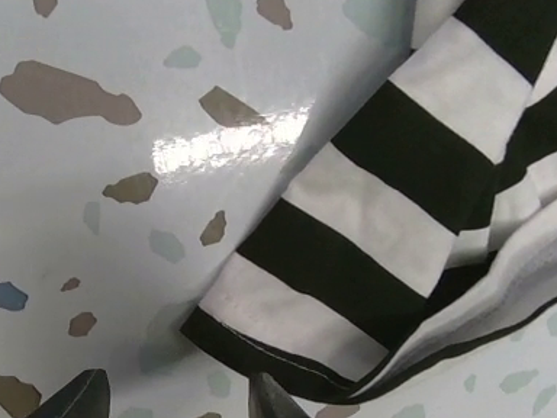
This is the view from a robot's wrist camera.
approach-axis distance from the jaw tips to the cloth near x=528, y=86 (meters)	0.045
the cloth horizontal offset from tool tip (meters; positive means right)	0.086
